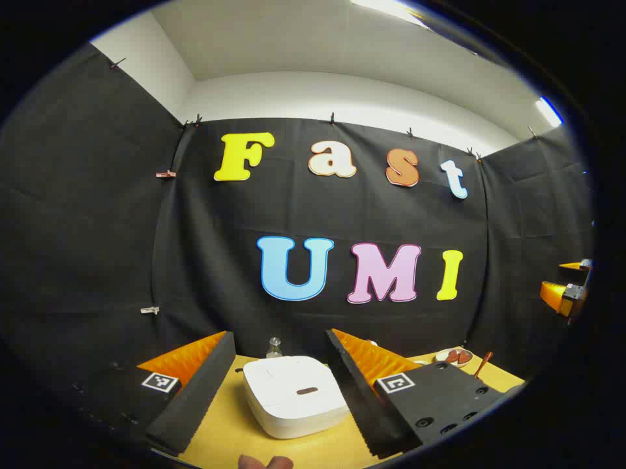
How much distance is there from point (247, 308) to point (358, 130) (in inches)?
45.43

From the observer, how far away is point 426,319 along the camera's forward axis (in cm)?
89.5

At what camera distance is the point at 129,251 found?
1.961 feet

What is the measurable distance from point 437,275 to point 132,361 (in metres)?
1.524

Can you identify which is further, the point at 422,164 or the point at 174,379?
the point at 422,164

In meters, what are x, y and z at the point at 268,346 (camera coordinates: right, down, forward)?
(-0.181, 0.586, 0.817)

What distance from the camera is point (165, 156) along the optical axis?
31.42 inches

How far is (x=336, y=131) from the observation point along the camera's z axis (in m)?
1.003

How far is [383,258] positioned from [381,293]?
0.184 metres

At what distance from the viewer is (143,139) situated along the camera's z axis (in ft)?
2.006

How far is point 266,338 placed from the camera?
823 millimetres

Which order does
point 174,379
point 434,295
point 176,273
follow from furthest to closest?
point 434,295 > point 176,273 > point 174,379

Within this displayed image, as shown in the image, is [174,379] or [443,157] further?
[443,157]

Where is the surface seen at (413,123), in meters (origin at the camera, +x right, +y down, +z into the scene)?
(0.734, -0.850, 1.122)

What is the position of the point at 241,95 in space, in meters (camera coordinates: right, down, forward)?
(-0.402, -1.020, 0.992)

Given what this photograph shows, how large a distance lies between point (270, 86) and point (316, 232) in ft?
3.690

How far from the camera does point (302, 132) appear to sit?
3.210 ft

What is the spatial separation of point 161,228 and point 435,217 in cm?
137.7

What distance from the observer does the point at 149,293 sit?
0.691 m

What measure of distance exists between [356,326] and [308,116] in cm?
127.1

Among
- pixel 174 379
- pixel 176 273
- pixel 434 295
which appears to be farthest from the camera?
pixel 434 295

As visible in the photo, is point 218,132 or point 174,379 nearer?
point 174,379

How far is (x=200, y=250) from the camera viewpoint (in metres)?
0.830
